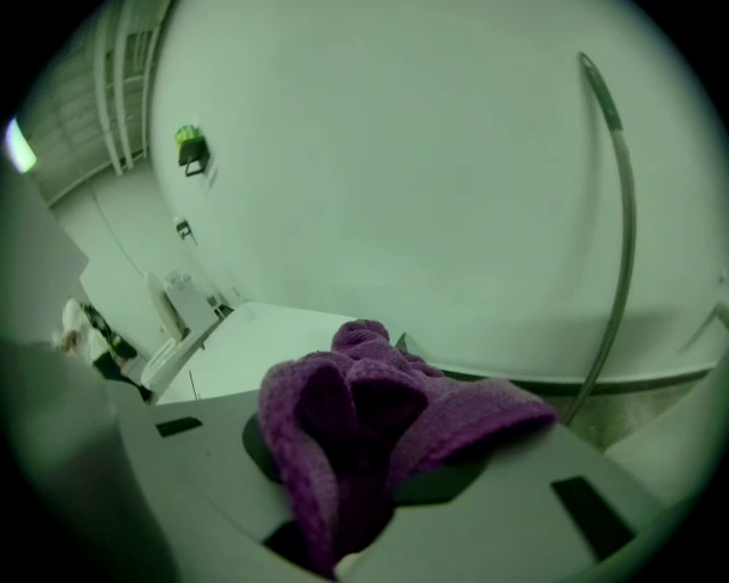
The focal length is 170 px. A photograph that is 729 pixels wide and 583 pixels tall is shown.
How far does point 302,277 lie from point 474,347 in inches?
23.66

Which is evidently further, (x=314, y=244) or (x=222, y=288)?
(x=222, y=288)

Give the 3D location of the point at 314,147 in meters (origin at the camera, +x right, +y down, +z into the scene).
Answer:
(-0.110, -0.308, 0.293)

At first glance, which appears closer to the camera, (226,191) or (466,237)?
(466,237)

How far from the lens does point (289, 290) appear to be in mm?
717

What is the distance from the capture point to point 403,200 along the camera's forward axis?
0.961ft

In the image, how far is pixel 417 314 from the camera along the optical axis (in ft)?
1.485

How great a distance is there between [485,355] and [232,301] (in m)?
2.098

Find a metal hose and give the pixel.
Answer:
(628, 228)

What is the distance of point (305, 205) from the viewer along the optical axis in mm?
399

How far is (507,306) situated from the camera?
1.016ft

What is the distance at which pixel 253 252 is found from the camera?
67.6 centimetres

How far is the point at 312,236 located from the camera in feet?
1.488

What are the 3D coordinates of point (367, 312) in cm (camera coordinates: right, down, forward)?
(0.2, 6.4, 55.0)

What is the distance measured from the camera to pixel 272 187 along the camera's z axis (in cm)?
40.6

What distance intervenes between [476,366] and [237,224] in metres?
1.043

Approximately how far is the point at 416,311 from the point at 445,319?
0.079 m

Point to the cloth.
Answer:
(365, 421)

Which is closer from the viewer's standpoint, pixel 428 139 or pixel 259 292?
pixel 428 139
